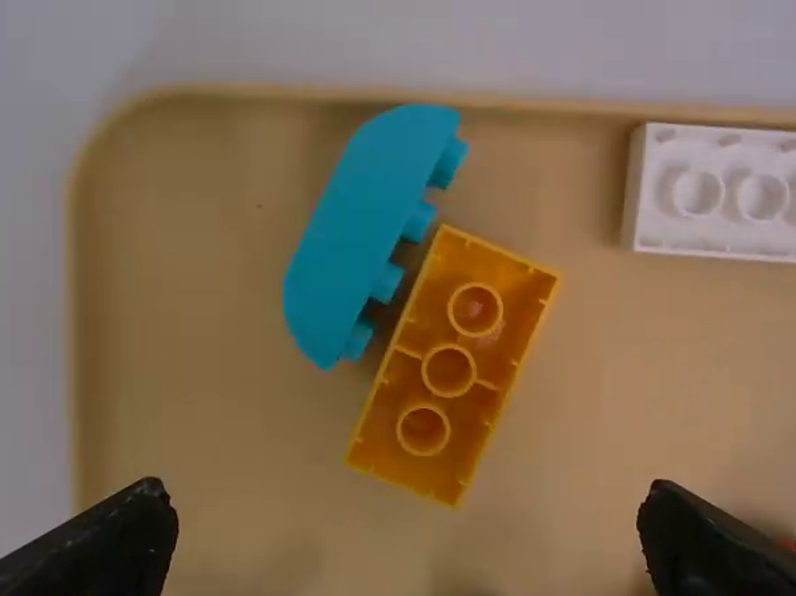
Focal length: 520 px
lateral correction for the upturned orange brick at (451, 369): right
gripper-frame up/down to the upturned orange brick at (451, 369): 0.4 centimetres up
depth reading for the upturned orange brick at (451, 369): 13.1 centimetres
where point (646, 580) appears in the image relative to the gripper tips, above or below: below
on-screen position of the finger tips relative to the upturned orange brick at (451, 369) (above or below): below
